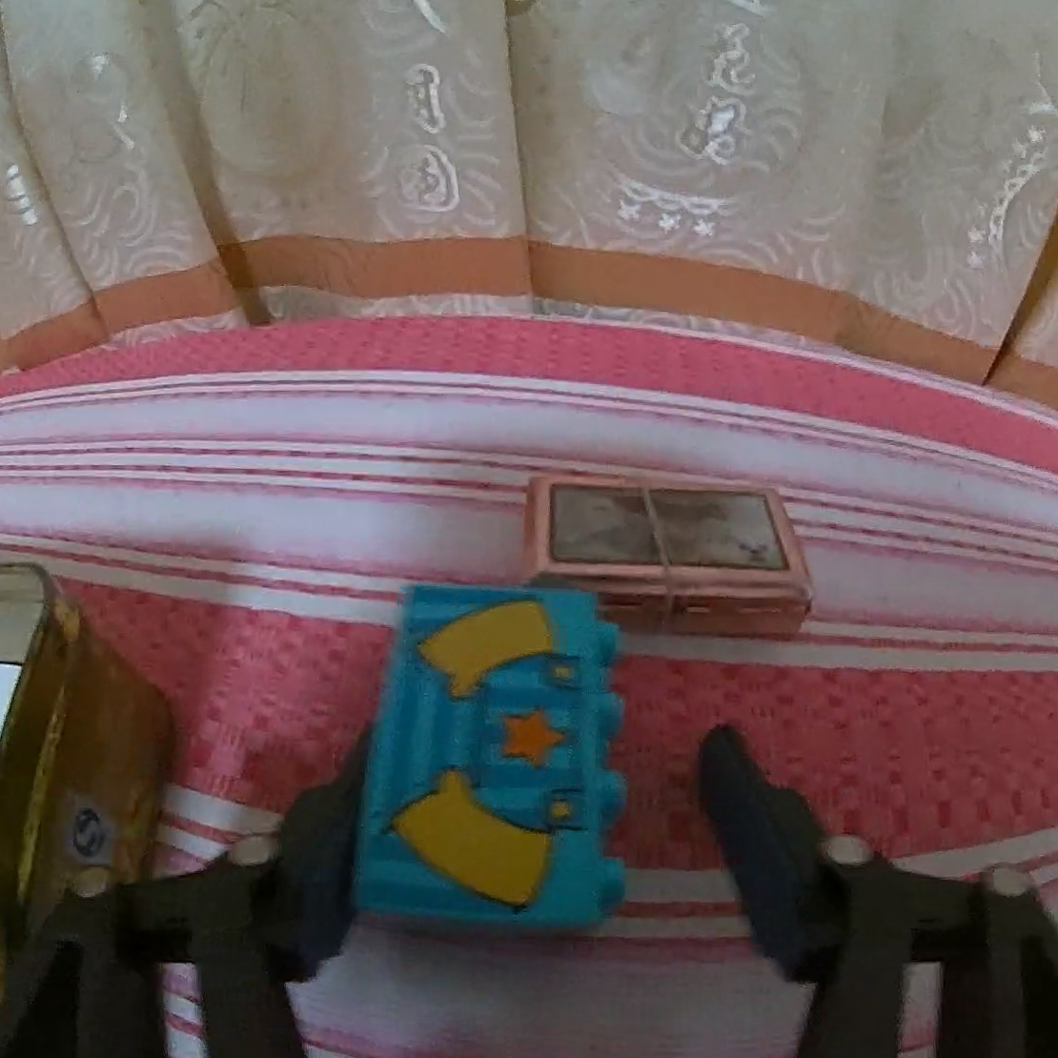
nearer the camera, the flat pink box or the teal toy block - The teal toy block
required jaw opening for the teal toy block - 0.042 m
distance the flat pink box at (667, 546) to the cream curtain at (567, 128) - 0.188 m
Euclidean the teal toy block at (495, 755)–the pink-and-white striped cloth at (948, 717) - 0.142 m
